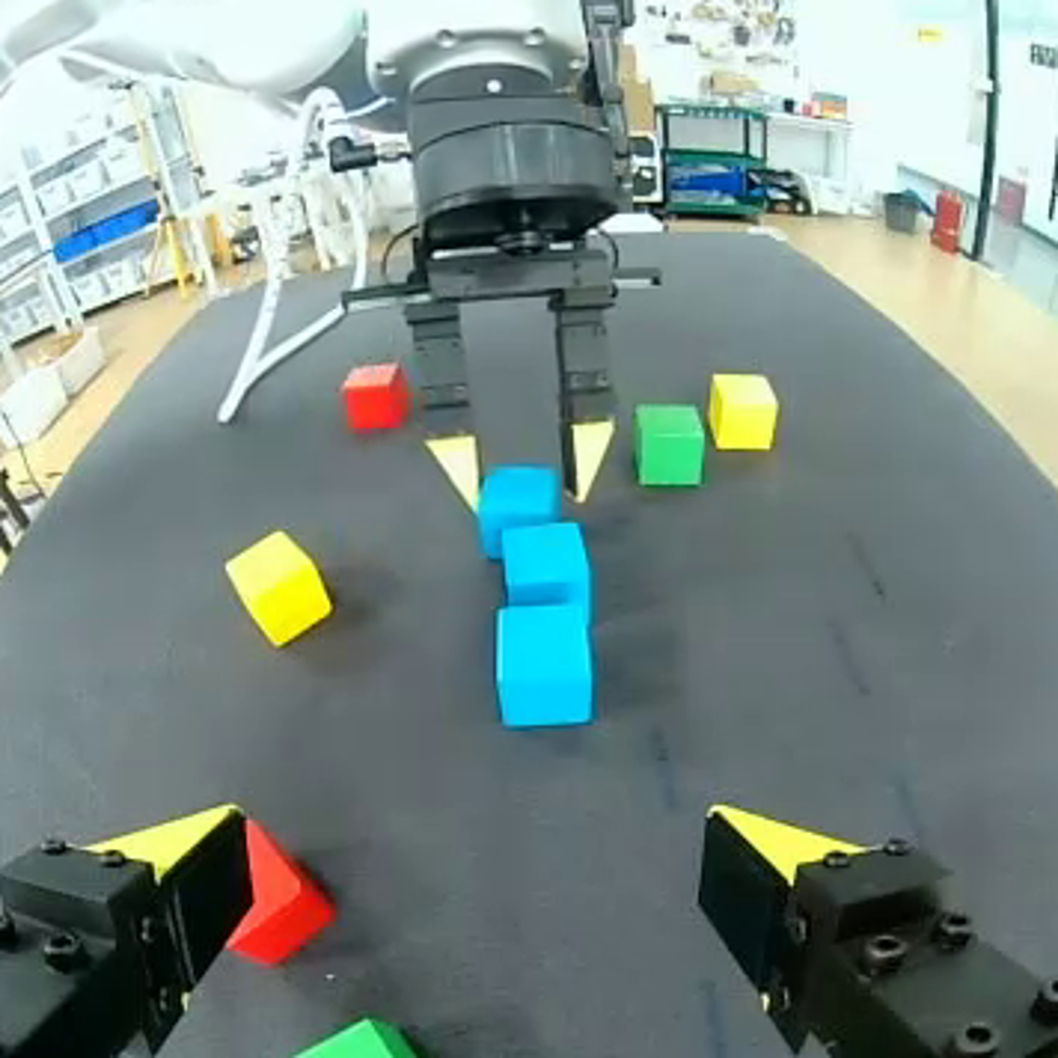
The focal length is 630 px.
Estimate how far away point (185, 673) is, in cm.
25.1
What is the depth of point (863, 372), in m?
0.364
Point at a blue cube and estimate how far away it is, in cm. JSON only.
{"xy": [542, 640], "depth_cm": 20.3}
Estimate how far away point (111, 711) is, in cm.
23.9
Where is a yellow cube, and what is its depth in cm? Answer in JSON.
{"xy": [277, 581], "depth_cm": 23.9}
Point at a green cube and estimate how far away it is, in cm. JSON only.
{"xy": [673, 438], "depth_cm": 27.9}
